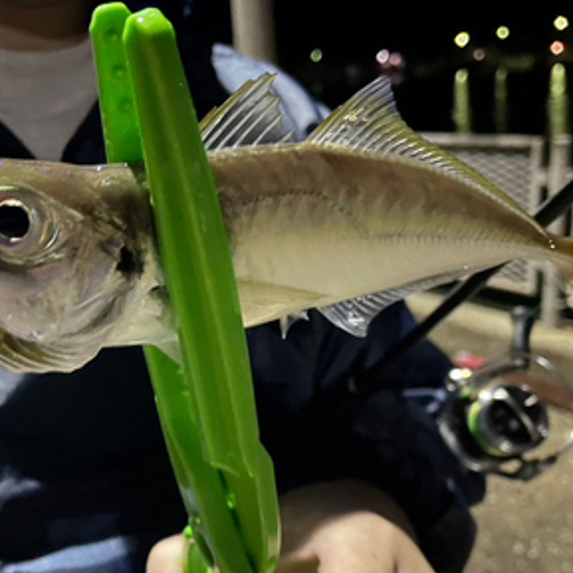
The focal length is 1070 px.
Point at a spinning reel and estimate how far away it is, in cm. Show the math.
Pixel: (510, 411)
Endpoints: (486, 472), (534, 310)
Size in the image = sqrt((534 - 486)^2 + (472 - 310)^2) = 169 px
Physical size: about 10.0 cm
Depth = focal length * physical size / size in the image = 1070 * 10.0 / 169 = 63.3 cm
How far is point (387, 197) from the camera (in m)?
0.279
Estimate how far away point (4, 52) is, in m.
0.477
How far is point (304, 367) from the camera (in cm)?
47.6
